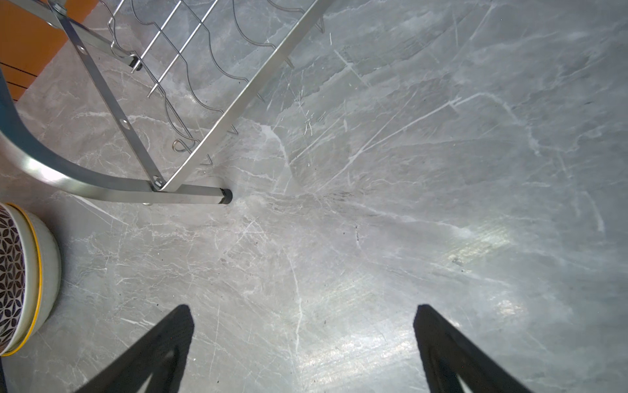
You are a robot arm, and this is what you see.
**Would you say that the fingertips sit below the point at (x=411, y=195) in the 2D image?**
Yes.

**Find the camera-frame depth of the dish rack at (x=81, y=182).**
About 12.9 centimetres.

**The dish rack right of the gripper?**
No.

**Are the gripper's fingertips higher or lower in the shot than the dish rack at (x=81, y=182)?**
The gripper's fingertips are lower in the shot.

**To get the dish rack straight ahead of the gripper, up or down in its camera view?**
Up, in the camera frame.

